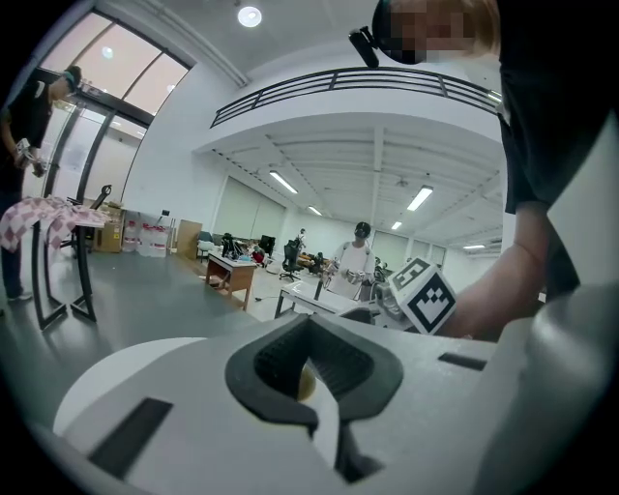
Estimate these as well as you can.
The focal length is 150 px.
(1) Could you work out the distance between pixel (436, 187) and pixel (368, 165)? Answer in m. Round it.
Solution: Approximately 1.4 m.
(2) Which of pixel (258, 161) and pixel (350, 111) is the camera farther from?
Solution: Pixel (258, 161).
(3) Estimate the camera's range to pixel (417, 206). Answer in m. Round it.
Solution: Approximately 2.6 m.
